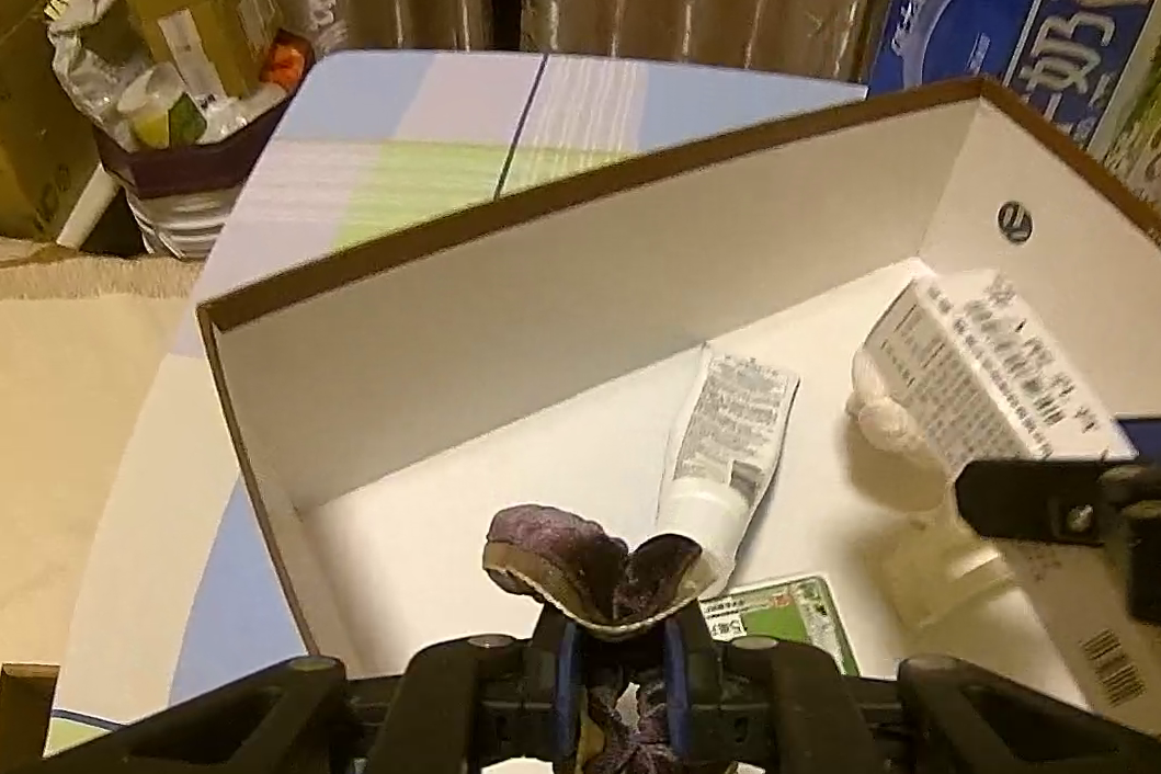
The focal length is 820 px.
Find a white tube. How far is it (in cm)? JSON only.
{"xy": [723, 455], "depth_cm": 29.6}
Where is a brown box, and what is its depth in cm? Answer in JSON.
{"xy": [211, 20], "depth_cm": 75.5}
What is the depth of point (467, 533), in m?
0.30
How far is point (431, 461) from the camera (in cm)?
31.9
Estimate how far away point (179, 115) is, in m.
0.79
